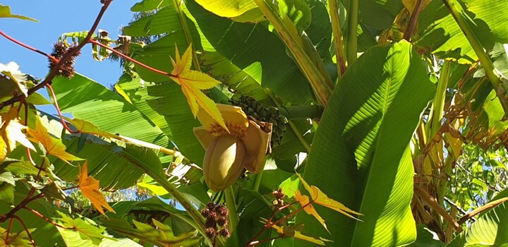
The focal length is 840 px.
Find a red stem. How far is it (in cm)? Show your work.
Position in the image: (130, 58)
Edge pixels: (89, 40), (176, 76)
Span in the image = √((176 − 89)² + (76 − 40)²) = 94 px
Physical span ≈ 17.3 cm
Distance = focal length × physical span / span in the image = 840 × 17.3 / 94 = 154.6 cm
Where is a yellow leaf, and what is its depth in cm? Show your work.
Position in the image: (195, 86)
Edge pixels: (176, 48), (225, 129)
Span in the image = √((225 − 176)² + (129 − 48)²) = 95 px
Physical span ≈ 18.0 cm
Distance = focal length × physical span / span in the image = 840 × 18.0 / 95 = 159.2 cm
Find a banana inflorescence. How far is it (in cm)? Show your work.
Position in the image: (231, 146)
Edge pixels: (212, 190), (245, 113)
Span in the image = √((245 − 212)² + (190 − 113)²) = 84 px
Physical span ≈ 21.3 cm
Distance = focal length × physical span / span in the image = 840 × 21.3 / 84 = 213.0 cm
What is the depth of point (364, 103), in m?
2.233
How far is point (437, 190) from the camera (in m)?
2.837
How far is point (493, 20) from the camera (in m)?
2.850
